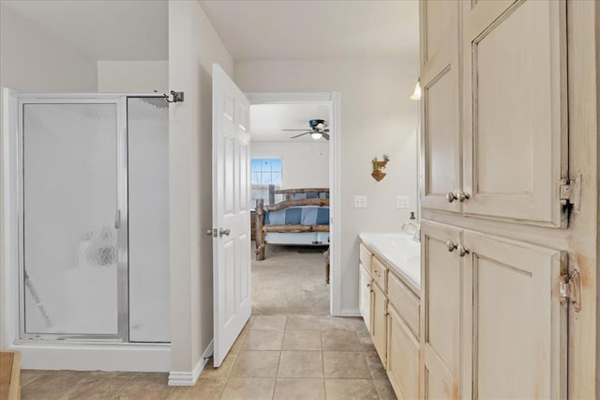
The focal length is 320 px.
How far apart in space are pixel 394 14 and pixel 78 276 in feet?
9.69

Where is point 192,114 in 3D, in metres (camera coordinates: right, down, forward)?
(-0.70, -0.56, 2.08)

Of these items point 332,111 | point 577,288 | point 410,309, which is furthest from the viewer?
point 332,111

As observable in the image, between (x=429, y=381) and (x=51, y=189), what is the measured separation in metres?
2.63

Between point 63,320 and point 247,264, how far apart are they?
1395 millimetres

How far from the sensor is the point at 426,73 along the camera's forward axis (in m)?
1.18

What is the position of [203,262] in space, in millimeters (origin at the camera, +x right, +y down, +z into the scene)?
(-683, 443, 2287)

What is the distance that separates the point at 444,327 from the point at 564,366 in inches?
19.3

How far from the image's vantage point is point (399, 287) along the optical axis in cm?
162

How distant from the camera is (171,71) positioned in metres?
2.03

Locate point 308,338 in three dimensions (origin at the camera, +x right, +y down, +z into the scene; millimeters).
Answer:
(74, 1142, 2656)

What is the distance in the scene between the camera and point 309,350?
8.04 ft

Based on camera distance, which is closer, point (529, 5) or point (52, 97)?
point (529, 5)

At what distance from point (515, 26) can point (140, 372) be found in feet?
8.70

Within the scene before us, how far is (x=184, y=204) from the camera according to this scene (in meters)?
2.05

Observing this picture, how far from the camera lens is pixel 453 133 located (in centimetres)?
95

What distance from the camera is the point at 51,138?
230 cm

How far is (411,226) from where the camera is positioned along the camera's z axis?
2992 millimetres

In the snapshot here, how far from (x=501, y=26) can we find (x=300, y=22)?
2.00m

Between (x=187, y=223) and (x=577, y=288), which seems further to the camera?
(x=187, y=223)

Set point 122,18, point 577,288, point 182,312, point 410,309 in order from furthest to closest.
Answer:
point 122,18
point 182,312
point 410,309
point 577,288

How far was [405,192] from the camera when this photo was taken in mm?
3139

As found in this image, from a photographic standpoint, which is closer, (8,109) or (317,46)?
(8,109)
